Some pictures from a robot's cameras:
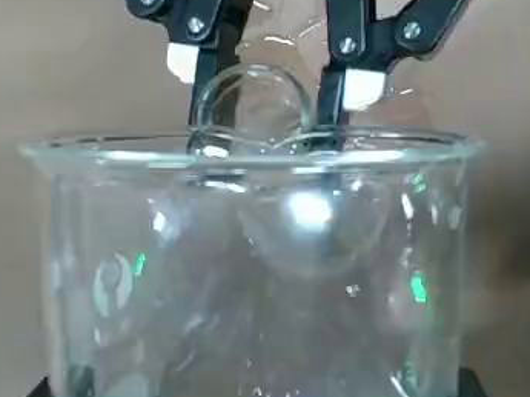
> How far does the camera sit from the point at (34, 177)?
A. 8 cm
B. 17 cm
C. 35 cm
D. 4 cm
C
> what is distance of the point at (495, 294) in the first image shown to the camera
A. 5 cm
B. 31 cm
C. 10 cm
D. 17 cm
B
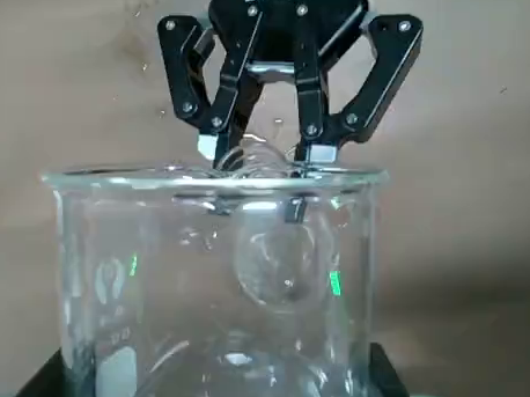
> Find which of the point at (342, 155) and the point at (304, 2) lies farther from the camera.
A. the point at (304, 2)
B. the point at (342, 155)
B
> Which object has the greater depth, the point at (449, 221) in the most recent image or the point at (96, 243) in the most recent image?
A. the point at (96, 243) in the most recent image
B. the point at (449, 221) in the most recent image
B
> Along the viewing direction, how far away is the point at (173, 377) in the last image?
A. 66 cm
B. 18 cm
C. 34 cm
B
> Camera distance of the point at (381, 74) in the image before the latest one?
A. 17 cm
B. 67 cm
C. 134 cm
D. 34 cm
A
